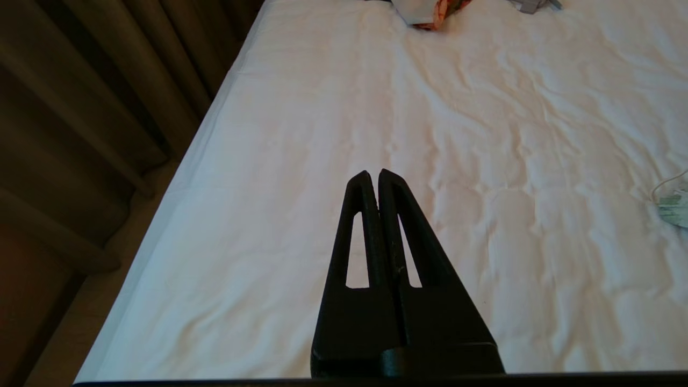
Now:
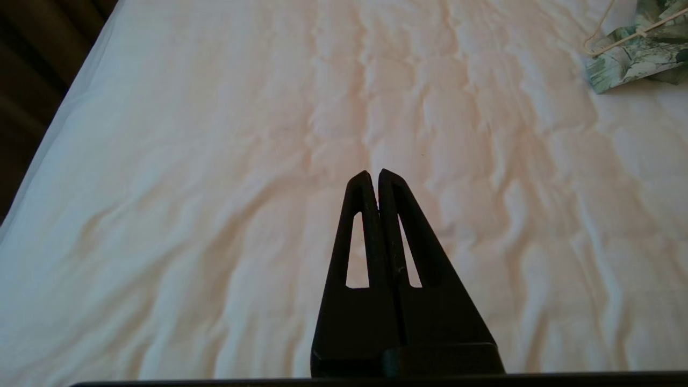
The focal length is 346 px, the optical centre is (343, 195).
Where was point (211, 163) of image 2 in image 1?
[290, 282]
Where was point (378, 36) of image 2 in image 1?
[449, 161]
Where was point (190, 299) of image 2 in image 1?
out of view
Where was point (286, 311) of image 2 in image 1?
out of view
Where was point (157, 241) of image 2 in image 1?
[240, 357]
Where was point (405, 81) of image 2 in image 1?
[472, 215]
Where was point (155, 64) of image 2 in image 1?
[248, 170]
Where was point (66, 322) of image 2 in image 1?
out of view
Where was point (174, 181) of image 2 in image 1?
[257, 297]
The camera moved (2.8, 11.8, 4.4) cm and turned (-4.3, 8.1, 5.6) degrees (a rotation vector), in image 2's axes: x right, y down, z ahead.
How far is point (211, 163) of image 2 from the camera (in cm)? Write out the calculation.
Same point in image 1: (290, 282)
Lens distortion: small
Without the rotation = (290, 282) rotated by (4.3, -8.1, -5.6) degrees = (248, 264)
Shift in y = 264 − 163 = 101 px
Pixels from centre = 264 − 195 = 69 px
Depth = (focal length × move down − pixels from centre × move ahead) ÷ shift = (346 × 11.8 − 69 × 4.4) ÷ 101 = (4082.8 − 303.6) ÷ 101 = 3779.2 ÷ 101 = 37.4 cm
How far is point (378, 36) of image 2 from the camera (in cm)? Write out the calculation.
Same point in image 1: (449, 161)
Lens distortion: small
Without the rotation = (449, 161) rotated by (4.3, -8.1, -5.6) degrees = (393, 128)
Shift in y = 128 − 36 = 92 px
Pixels from centre = 128 − 195 = -67 px
Depth = (focal length × move down − pixels from centre × move ahead) ÷ shift = (346 × 11.8 − (-67) × 4.4) ÷ 92 = (4082.8 − (-294.8)) ÷ 92 = 4377.6 ÷ 92 = 47.6 cm
